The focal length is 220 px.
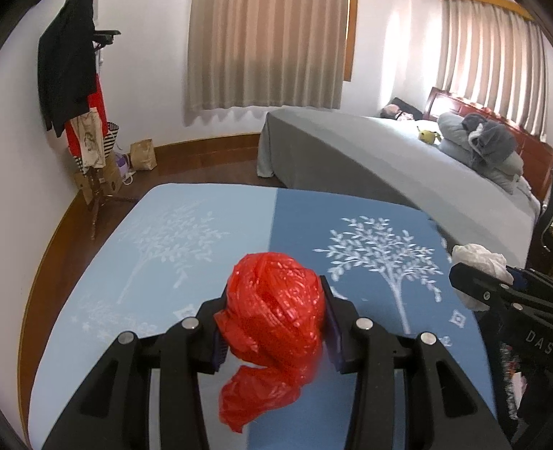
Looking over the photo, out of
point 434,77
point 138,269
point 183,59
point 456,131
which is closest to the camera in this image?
point 138,269

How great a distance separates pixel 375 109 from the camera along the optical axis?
239.1 centimetres

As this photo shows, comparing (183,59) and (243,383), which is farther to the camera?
(183,59)

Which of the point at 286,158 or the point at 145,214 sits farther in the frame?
the point at 286,158

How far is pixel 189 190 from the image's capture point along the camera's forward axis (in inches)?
16.54

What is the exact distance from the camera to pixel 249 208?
14.89 inches

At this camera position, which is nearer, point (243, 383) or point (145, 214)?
point (243, 383)

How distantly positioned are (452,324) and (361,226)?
22.0 cm

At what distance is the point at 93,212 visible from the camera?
1023 millimetres

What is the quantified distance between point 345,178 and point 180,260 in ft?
2.578

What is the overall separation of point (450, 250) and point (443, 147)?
1.283 m

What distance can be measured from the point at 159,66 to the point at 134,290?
6.349 feet

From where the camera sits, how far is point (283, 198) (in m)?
0.406

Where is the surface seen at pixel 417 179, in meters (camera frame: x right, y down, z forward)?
(0.514, -0.169, 0.680)

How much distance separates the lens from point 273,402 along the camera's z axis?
66 mm

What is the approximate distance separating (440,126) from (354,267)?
1.675 metres

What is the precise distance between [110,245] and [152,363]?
324 millimetres

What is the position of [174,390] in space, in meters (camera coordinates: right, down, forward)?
(-0.028, 0.045, 0.043)

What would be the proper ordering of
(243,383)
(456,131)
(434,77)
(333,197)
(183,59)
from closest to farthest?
(243,383), (333,197), (456,131), (183,59), (434,77)

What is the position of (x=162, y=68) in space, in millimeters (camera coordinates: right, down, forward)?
(-948, -1308, 1323)

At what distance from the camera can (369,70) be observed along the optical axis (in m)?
2.027

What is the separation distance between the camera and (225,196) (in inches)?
15.97

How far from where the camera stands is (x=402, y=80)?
222.6 centimetres
